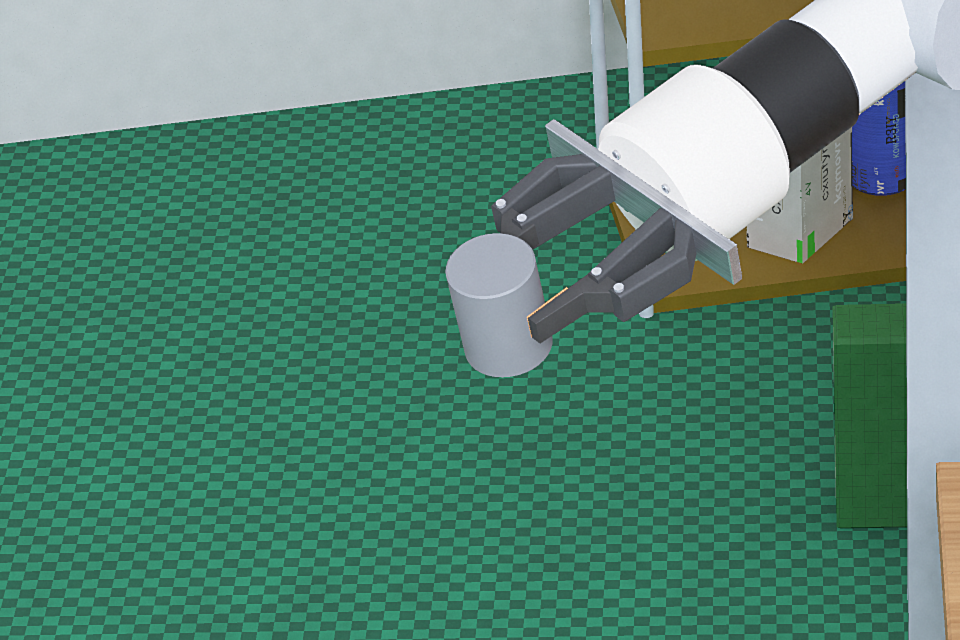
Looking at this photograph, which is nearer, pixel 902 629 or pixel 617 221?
pixel 902 629

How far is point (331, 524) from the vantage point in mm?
3813

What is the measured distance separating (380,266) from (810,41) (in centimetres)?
229.7

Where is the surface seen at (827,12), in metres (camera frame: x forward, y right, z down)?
(1.926, 0.162, -0.143)

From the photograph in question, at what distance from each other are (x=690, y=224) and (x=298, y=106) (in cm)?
263.7

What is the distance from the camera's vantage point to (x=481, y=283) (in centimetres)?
184.2

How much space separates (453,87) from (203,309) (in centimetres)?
49.5

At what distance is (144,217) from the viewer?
4304mm

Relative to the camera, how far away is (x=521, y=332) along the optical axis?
1855 millimetres

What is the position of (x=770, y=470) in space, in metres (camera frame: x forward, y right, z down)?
(3.845, 0.270, 0.140)

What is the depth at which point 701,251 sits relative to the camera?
1.874 metres

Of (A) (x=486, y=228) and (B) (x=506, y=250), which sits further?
(A) (x=486, y=228)

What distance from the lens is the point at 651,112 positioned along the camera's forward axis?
6.183 feet

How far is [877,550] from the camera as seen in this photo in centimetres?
372.8

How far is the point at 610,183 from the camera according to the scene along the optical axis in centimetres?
190.6

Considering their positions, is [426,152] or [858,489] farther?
[426,152]

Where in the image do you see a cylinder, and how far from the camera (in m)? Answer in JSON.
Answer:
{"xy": [497, 304], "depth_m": 1.839}

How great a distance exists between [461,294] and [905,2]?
10.32 inches
